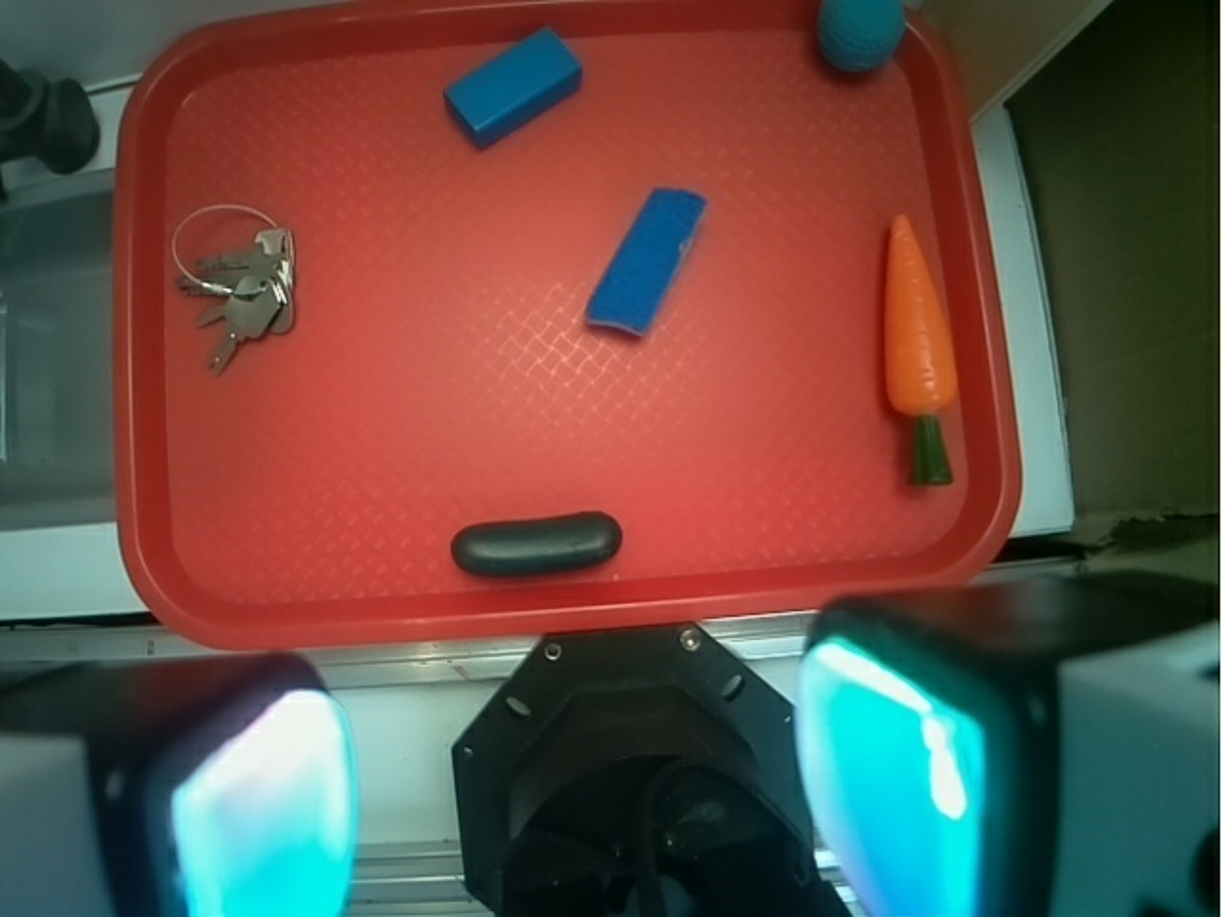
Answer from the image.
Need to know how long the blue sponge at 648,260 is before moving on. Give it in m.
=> Estimated 0.070 meters.
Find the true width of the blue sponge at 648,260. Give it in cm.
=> Looks like 2.9 centimeters.
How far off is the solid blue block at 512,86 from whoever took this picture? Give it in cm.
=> 29.1 centimeters, roughly.
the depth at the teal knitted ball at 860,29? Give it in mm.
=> Its depth is about 277 millimeters.
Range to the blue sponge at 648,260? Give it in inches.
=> The depth is 11.2 inches.
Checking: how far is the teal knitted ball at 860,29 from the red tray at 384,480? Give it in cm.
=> Roughly 30.5 centimeters.
